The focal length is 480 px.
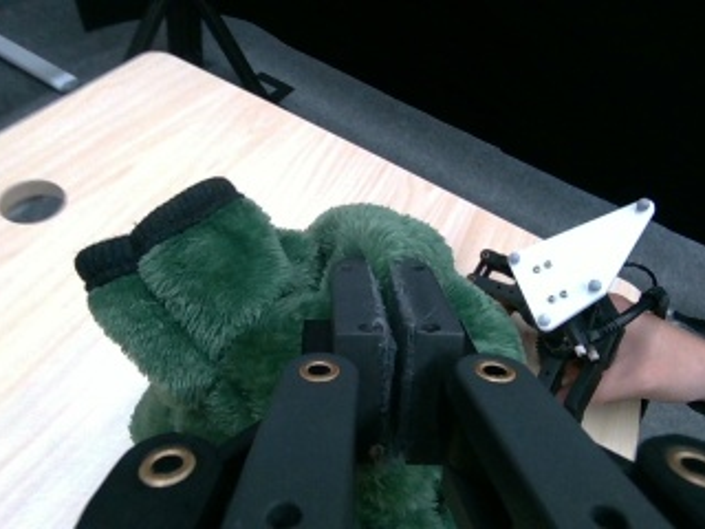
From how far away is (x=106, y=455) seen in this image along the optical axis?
0.941 ft

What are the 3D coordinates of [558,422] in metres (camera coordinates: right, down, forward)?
(0.026, 0.020, 0.062)

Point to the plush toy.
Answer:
(232, 283)

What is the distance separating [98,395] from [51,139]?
0.859 feet

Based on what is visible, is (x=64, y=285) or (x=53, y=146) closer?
(x=64, y=285)

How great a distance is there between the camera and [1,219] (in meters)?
0.369

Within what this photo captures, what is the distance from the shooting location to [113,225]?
0.389m

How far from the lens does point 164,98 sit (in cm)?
49.7

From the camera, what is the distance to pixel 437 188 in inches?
20.02

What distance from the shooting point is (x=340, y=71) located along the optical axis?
1.728 metres

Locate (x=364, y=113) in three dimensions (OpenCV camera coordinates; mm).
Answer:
(39, -512, 1624)

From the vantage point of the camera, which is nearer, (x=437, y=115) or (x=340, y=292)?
(x=340, y=292)

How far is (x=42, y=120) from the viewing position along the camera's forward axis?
0.443 meters

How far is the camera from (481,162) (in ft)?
5.247

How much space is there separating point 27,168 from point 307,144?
0.259 m

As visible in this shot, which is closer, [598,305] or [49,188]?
[598,305]

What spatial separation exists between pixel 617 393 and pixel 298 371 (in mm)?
344

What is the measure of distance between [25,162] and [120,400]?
246 millimetres
